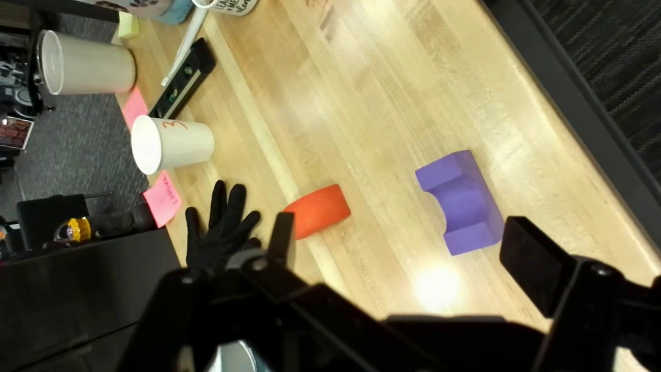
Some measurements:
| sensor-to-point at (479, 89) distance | 0.311 m. |
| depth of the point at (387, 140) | 0.372 m. |
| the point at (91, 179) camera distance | 3.378 m. |
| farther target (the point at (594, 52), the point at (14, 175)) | The point at (14, 175). |
